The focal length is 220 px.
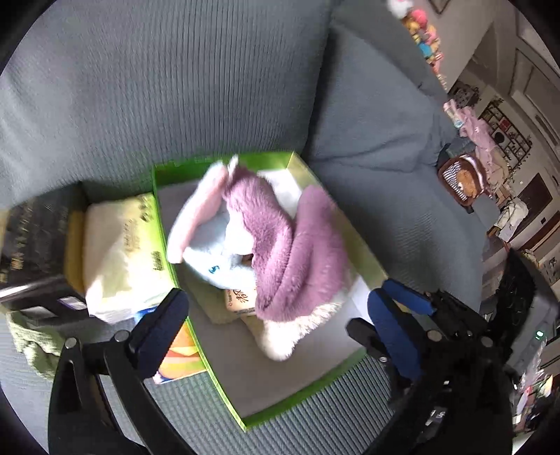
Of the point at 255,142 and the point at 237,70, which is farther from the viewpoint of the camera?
the point at 255,142

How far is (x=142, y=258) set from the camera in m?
0.165

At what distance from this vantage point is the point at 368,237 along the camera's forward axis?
380mm

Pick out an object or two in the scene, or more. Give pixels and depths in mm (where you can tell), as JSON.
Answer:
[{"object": "purple fluffy cloth", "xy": [297, 259]}, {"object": "green-walled box", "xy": [280, 388], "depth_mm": 174}, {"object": "cream plush", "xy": [280, 336], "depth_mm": 174}, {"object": "green rag", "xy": [31, 346]}, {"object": "dark box", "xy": [31, 238]}]

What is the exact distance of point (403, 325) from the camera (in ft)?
0.232

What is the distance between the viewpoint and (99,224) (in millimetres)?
161

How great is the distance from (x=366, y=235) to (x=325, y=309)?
0.796ft

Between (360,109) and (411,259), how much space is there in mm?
345

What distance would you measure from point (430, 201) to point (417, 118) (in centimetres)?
29.9

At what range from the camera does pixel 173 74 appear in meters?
0.148

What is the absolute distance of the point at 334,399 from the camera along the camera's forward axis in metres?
0.188

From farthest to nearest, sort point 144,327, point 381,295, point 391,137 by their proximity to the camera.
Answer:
point 391,137 → point 381,295 → point 144,327

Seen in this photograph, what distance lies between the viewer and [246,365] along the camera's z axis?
18.0 centimetres

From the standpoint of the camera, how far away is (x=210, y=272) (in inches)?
6.63

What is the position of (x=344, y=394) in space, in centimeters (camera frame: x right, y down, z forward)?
(7.8, 20.2, 19.3)

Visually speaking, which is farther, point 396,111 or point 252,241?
point 396,111

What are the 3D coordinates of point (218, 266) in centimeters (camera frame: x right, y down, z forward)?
(-5.1, 3.1, 16.7)

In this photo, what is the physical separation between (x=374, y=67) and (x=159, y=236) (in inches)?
20.81
